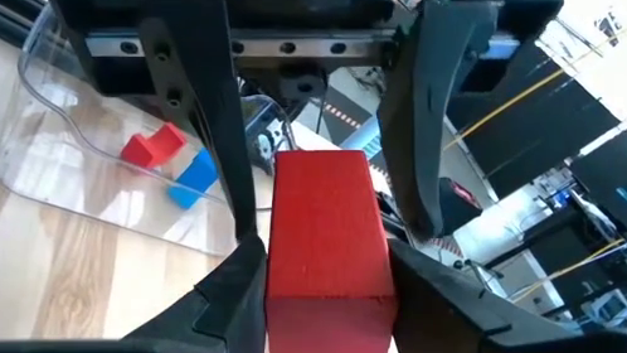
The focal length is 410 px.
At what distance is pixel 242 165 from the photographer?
12.8 centimetres

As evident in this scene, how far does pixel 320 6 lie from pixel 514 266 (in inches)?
140.76

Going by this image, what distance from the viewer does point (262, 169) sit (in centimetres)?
56.6

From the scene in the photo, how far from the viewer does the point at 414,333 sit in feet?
0.27

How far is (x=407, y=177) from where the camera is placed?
139 millimetres

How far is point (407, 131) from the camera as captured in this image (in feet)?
0.47

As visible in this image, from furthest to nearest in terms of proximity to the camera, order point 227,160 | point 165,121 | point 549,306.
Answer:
point 549,306
point 165,121
point 227,160

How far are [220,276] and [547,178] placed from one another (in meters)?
4.08

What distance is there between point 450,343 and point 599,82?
14.536 ft

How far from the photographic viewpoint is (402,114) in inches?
5.97

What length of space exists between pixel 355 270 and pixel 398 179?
0.06 m

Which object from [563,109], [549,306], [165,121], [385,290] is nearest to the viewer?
[385,290]

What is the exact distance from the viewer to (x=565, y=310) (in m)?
2.96

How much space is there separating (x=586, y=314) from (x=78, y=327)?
3.41 m

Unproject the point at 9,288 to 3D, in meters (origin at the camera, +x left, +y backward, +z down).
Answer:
(0.204, -0.260, 0.075)

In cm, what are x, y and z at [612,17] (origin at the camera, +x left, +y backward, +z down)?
(-261.6, -375.1, -139.6)

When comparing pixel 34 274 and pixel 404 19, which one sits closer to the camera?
pixel 404 19

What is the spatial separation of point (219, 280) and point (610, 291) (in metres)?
3.49

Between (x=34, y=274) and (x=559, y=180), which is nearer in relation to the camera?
(x=34, y=274)

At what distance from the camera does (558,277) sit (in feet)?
10.01

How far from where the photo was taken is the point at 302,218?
107mm

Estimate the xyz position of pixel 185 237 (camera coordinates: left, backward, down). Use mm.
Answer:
(126, -397, 60)

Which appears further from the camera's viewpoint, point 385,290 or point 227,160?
point 227,160
